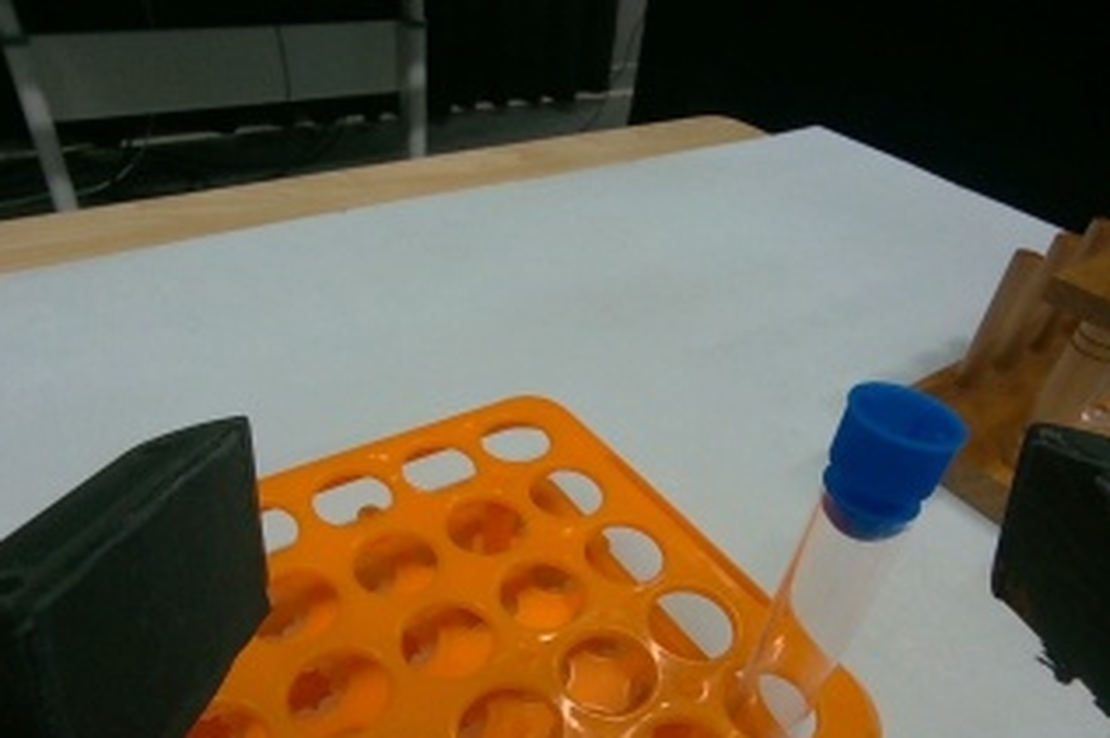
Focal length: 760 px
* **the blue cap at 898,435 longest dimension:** 2.3 centimetres
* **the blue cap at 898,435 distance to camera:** 10.4 centimetres
